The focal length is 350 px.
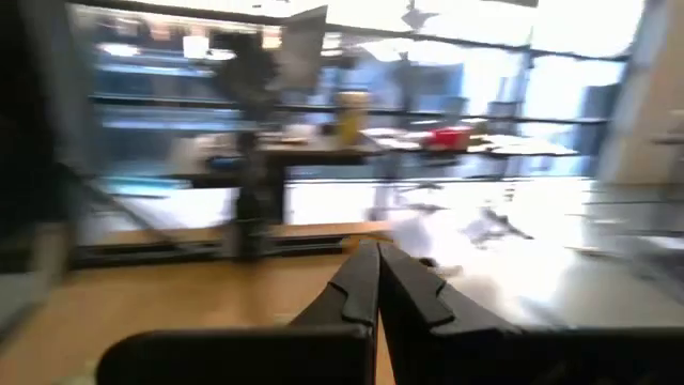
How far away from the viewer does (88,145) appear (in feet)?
9.96

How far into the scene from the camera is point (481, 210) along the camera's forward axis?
149.72 inches

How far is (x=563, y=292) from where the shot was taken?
2.40 m

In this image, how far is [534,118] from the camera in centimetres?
405.2

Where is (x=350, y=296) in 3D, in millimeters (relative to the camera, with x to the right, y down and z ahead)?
(1, 20, 69)

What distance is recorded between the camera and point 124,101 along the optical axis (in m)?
3.08

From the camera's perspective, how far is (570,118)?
4.12 meters

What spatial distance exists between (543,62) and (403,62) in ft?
5.31

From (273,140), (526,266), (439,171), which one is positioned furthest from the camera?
(439,171)

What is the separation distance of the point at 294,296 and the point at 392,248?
643 mm

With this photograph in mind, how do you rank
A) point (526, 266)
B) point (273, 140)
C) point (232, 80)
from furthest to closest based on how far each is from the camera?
1. point (526, 266)
2. point (273, 140)
3. point (232, 80)

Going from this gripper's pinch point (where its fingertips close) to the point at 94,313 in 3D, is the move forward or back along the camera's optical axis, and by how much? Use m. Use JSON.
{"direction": "forward", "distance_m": 0.488}

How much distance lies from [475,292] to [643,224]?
251.6 centimetres

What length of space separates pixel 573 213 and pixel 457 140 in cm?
200.1

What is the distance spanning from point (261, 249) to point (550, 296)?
228.2 centimetres

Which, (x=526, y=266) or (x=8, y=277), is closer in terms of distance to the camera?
(x=8, y=277)

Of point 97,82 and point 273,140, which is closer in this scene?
point 273,140

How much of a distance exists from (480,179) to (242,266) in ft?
12.21

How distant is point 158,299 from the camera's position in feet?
2.13

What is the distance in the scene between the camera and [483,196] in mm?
3987

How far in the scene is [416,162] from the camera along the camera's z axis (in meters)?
3.88

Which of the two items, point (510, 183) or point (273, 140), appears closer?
point (273, 140)

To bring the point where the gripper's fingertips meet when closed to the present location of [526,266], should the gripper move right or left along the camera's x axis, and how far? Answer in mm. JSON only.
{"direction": "right", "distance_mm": 1409}

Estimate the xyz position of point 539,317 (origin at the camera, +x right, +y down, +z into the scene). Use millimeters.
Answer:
(1197, 760, 2126)

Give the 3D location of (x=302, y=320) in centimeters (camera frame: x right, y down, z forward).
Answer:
(-0.7, 2.2, 6.1)

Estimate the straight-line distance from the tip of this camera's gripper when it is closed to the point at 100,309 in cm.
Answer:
69.6

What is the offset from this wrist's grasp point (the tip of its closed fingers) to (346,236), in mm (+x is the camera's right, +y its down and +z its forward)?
(-7, 91, 778)
